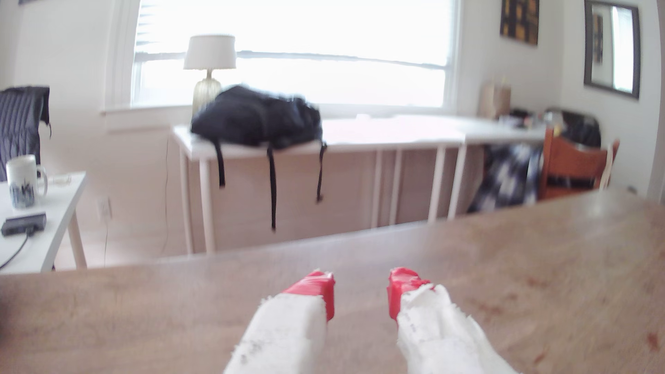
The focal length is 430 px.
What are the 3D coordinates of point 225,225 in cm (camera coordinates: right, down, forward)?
(-63.1, 15.5, 210.3)

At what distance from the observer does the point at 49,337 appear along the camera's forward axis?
33.1 cm

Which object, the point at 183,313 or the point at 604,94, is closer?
the point at 183,313

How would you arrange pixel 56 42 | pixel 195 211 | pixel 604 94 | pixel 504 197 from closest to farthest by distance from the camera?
1. pixel 56 42
2. pixel 195 211
3. pixel 504 197
4. pixel 604 94

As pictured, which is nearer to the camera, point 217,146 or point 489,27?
point 217,146

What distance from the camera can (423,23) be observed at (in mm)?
2389

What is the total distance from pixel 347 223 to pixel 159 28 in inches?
60.35

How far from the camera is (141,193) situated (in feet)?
6.296

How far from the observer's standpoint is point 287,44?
2045 millimetres

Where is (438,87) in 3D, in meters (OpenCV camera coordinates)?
(0.564, -0.688, 2.587)

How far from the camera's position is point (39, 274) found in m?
0.441

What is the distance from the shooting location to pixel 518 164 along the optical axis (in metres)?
2.271

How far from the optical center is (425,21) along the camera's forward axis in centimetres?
239.1

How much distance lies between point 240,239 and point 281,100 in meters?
0.884

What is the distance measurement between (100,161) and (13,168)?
1.164m

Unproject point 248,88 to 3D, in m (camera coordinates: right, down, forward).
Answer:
(-0.387, -0.410, 1.559)

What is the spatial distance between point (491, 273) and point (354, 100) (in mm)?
1863

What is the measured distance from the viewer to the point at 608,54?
8.785 ft

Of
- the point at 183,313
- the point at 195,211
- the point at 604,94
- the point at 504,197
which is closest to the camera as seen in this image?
the point at 183,313

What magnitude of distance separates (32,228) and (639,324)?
103.0 centimetres

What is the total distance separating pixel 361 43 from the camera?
224.1 cm

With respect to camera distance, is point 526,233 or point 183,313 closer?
point 183,313

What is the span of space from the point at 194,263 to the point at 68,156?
163.1 centimetres
